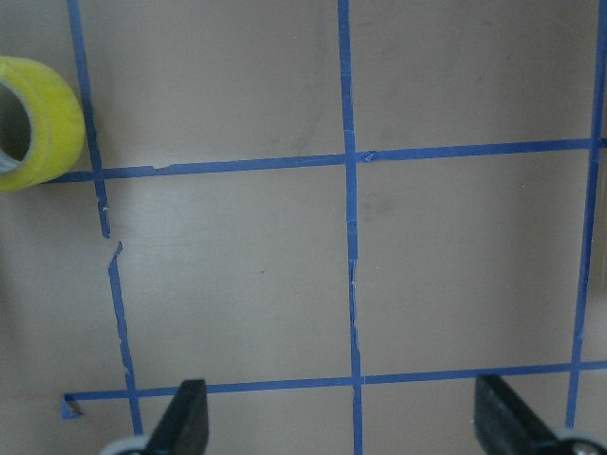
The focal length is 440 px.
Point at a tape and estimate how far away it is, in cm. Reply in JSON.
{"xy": [41, 114], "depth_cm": 34.1}
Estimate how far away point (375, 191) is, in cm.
43.2
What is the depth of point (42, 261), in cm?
44.5
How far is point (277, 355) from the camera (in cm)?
47.1
